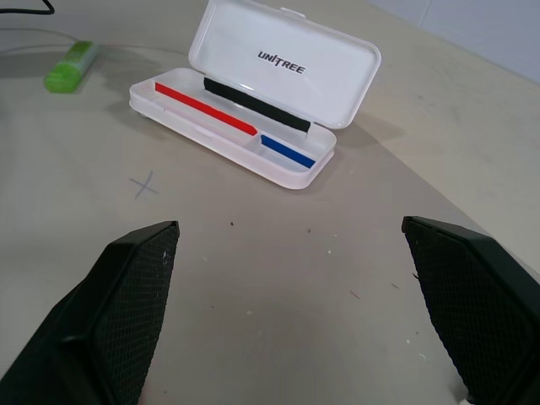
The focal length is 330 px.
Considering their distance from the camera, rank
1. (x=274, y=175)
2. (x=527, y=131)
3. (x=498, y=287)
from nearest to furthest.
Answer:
(x=498, y=287)
(x=274, y=175)
(x=527, y=131)

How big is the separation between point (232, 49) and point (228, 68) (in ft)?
0.063

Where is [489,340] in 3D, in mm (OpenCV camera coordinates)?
(44, 27, 65)

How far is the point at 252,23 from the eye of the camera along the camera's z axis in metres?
0.324

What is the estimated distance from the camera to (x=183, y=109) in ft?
1.085

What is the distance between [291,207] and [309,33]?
16.2 centimetres

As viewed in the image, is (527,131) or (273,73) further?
(527,131)

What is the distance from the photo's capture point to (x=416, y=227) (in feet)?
0.314

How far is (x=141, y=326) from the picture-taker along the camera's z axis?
0.239 feet

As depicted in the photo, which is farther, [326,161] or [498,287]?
[326,161]

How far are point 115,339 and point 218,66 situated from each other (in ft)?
1.084

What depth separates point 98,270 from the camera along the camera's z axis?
0.068 meters

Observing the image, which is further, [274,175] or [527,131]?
[527,131]

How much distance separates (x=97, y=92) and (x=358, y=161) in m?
0.290

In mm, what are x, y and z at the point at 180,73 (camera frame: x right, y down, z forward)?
(-96, -145, 376)

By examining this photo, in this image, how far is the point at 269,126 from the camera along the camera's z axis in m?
0.331

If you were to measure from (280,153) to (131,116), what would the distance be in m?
0.159

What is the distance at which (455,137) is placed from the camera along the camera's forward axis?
0.406 m

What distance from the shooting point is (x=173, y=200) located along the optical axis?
0.877 feet

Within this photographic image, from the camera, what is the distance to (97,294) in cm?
6.2

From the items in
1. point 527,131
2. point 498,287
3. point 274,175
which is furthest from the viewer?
point 527,131

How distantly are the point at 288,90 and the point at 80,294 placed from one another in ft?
0.960

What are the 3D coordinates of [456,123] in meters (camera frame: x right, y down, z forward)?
(0.249, -0.102, 0.432)
